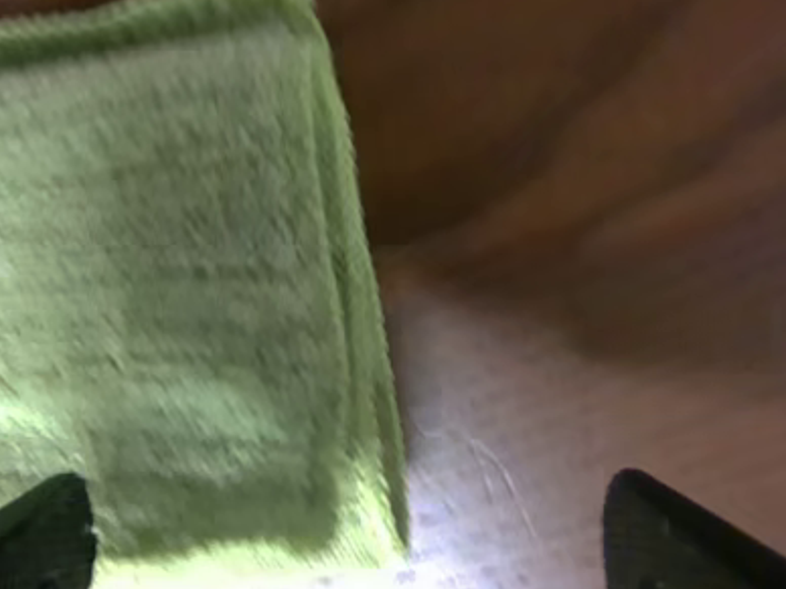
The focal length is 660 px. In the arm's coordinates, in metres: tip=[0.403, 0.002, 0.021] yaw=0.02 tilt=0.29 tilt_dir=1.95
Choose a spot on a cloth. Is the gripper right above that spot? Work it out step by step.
Cloth: at (35, 278)
Where the gripper would land: (355, 439)
Offset right in the picture ≈ -0.056 m
Offset up in the picture ≈ 0.031 m
Picture right, in the arm's axes = (cos(yaw), sin(yaw)) = (cos(0.02), sin(0.02)) = (1.000, 0.020)
Picture up, in the arm's axes = (-sin(yaw), cos(yaw)) = (-0.020, 1.000)
Move = offset right × picture right + offset up × picture up = -0.056 × (1.000, 0.020) + 0.031 × (-0.020, 1.000) = (-0.057, 0.030) m
Goal = tip + move = (0.403, 0.002) + (-0.057, 0.030) = (0.346, 0.032) m
Distance to move = √((-0.057)² + 0.030²) = 0.064 m
Lined up (within 0.02 m)? 0.064 ≥ 0.02, so no
